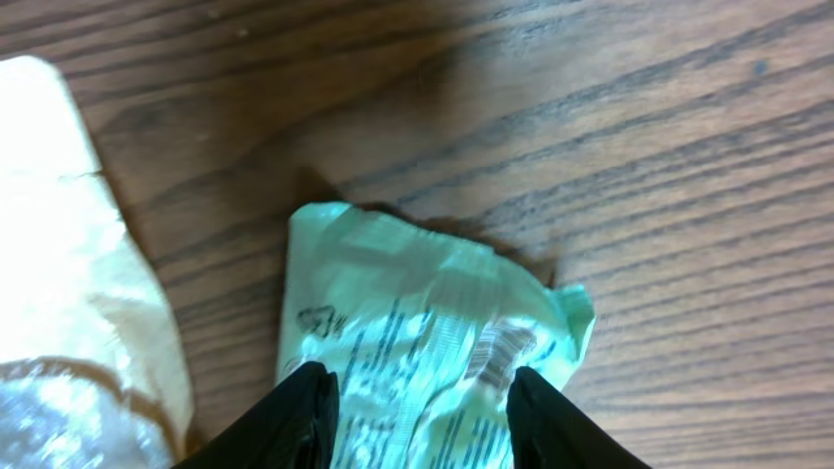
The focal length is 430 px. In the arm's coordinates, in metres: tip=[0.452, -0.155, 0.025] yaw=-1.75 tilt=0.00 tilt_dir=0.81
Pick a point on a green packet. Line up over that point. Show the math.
Green packet: pixel (421, 314)
Going straight down, the gripper lands at: (414, 355)
Error right in the picture ≈ 0.002 m
Error up in the picture ≈ 0.011 m
Picture right, in the arm's axes = (cos(yaw), sin(yaw)) = (cos(-1.75), sin(-1.75)) = (-0.178, -0.984)
Picture up, in the arm's axes = (-sin(yaw), cos(yaw)) = (0.984, -0.178)
Move = error right × picture right + error up × picture up = 0.002 × (-0.178, -0.984) + 0.011 × (0.984, -0.178) = (0.010, -0.004) m
New position = tip + move = (0.452, -0.155) + (0.010, -0.004) = (0.462, -0.159) m
Length of the move = √(0.010² + (-0.004)²) = 0.011 m
Already lined up (within 0.02 m)? 0.011 < 0.02, so yes
